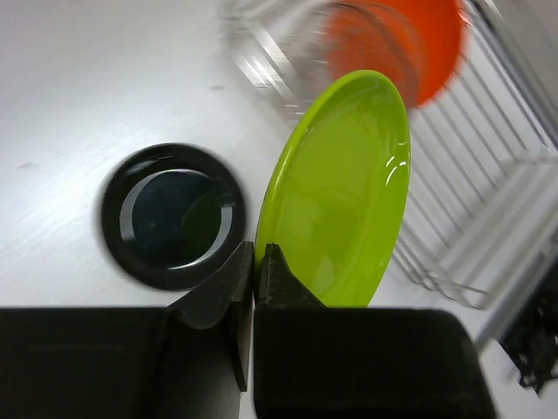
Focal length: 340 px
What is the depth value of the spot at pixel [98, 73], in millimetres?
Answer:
The spot at pixel [98, 73] sits about 345 mm away.
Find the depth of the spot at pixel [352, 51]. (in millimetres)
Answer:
Estimated at 311 mm.
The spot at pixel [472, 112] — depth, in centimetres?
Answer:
Looks like 50.3 cm.
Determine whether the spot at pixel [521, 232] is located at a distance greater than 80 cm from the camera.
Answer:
no
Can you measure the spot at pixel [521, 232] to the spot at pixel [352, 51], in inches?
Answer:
About 16.4 in.
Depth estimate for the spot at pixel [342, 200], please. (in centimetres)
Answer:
Approximately 20.9 cm.
